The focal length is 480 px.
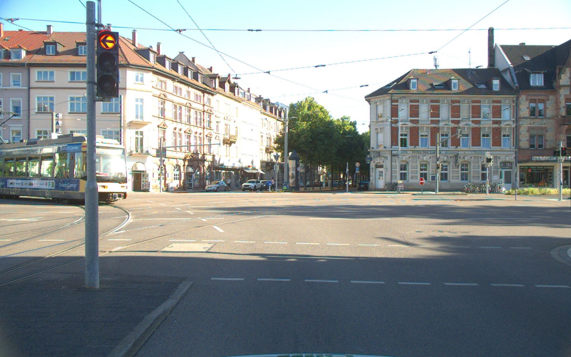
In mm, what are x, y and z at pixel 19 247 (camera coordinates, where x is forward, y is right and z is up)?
(9749, -5490, -1383)

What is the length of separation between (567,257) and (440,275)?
147 inches

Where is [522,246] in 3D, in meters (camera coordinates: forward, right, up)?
(10.96, 5.31, -1.54)

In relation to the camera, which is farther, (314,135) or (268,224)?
(314,135)

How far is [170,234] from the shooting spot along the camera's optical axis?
11.9 m

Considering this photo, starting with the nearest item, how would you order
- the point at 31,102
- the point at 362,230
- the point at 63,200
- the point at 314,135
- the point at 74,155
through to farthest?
the point at 362,230 < the point at 74,155 < the point at 63,200 < the point at 31,102 < the point at 314,135

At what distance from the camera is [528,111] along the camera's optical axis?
58.2 metres

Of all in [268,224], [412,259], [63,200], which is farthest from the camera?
[63,200]

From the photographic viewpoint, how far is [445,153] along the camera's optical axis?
57922mm

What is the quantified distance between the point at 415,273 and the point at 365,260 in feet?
4.01

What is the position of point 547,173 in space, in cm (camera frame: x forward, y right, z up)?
(5905, 3163, 23)

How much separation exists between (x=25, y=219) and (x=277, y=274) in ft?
39.0

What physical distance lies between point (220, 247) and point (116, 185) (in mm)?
15618

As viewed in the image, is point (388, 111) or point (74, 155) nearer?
point (74, 155)

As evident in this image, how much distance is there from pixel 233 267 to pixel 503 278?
167 inches

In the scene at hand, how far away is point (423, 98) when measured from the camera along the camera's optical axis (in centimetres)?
5795

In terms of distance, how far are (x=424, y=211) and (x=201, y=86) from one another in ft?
186

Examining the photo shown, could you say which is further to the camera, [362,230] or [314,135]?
[314,135]

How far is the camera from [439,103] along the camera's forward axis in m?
58.0

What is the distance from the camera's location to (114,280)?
6.74 metres

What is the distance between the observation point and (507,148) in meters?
57.9

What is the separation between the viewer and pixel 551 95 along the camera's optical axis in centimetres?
5827

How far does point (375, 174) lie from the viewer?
195ft
